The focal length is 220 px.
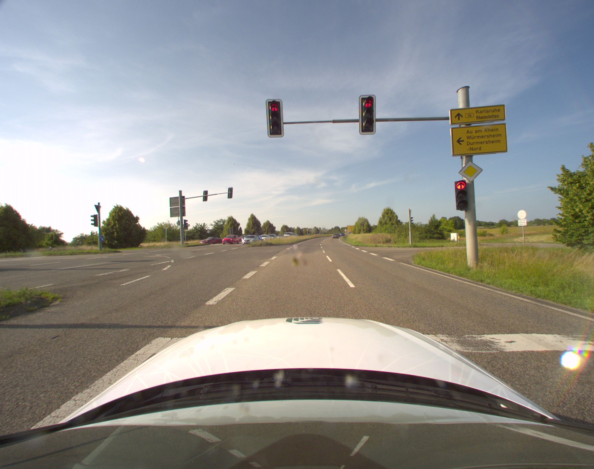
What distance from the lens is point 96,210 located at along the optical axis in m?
21.0

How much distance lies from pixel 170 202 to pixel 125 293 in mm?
27782

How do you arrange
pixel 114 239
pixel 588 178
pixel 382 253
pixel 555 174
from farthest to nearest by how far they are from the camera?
pixel 114 239 > pixel 382 253 > pixel 555 174 > pixel 588 178

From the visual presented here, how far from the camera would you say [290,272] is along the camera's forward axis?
29.0ft

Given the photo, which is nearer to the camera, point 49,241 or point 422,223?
point 422,223

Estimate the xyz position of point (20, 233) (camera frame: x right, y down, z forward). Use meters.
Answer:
(-43.30, 0.12, 34.25)

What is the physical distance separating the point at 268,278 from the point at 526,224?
1788 cm

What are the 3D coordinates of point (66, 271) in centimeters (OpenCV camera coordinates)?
(-1070, 170, 1013)

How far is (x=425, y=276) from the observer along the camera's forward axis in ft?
25.8

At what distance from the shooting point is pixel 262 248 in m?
24.9

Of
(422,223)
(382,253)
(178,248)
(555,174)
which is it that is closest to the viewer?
(555,174)

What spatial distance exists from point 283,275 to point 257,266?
2807 mm

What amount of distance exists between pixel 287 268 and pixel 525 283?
7638mm

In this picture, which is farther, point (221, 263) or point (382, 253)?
point (382, 253)

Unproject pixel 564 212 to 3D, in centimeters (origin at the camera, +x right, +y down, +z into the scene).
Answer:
(1329, -104, 1122)

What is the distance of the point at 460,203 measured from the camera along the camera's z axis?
8618mm

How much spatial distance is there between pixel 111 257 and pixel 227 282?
1503 cm

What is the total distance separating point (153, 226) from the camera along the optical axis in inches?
2714

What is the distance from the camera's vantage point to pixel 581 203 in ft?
35.5

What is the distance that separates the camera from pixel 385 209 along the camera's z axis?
45.6 m

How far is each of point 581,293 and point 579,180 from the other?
10.7 metres

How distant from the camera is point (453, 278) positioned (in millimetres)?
7431

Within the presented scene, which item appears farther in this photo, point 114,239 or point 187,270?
point 114,239
